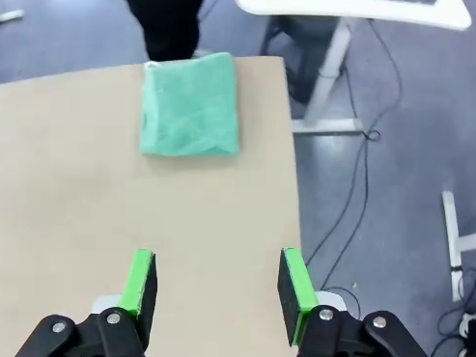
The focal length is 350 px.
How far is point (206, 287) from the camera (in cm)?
52.5
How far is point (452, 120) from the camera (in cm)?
143.5
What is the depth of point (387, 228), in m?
1.336
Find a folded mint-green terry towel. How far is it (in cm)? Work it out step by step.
Location: (189, 105)
Endpoints: (142, 106), (236, 103)
Apparent size = sqrt((236 - 142)**2 + (106 - 103)**2) = 94 px
Real size ~ 16.7 cm
Depth = focal length * real size / apparent size = 350 * 16.7 / 94 = 62.2 cm
